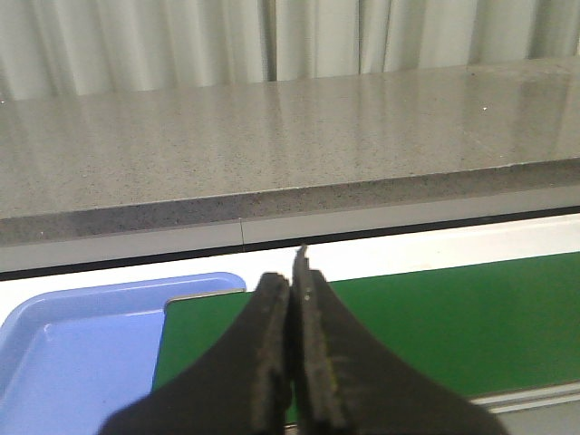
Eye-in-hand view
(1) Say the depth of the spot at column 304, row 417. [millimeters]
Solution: about 83 mm
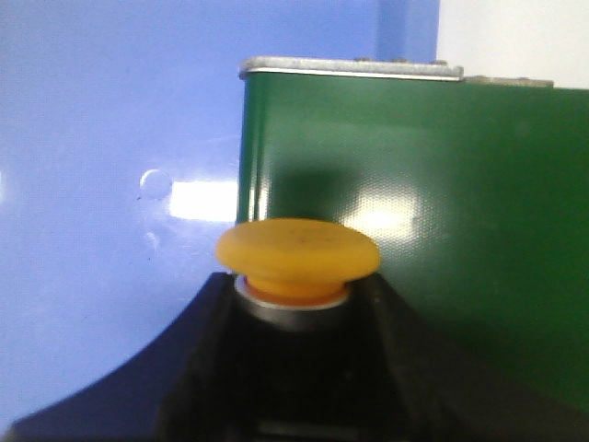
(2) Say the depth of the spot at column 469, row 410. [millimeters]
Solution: about 62 mm
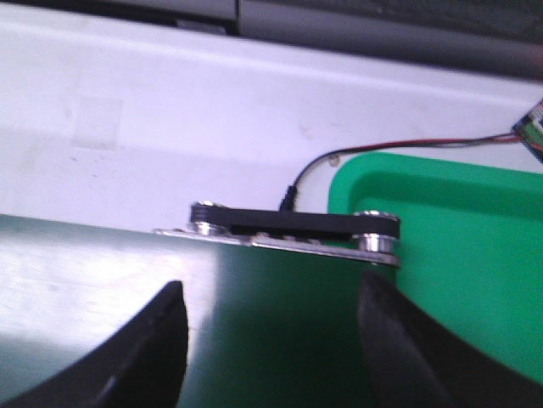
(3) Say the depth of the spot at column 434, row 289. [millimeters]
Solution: about 286 mm
